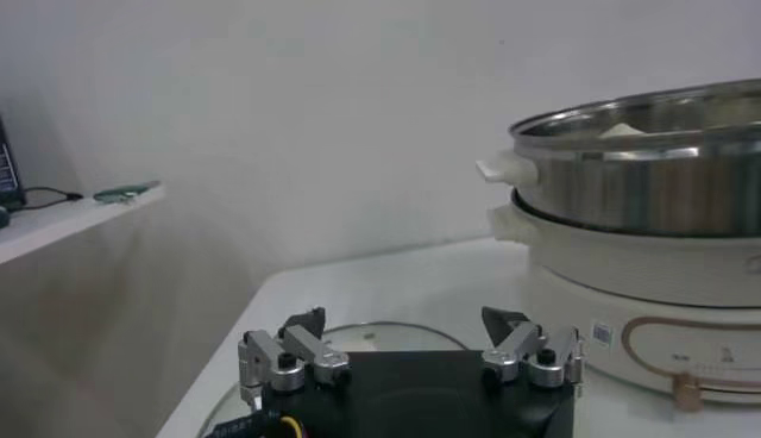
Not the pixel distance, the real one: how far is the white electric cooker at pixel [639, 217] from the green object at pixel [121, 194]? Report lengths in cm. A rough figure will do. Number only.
59
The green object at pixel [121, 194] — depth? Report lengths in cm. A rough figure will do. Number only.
52
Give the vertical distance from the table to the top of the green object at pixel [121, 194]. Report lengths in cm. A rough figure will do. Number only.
22
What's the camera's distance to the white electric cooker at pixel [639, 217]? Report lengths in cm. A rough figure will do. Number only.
27
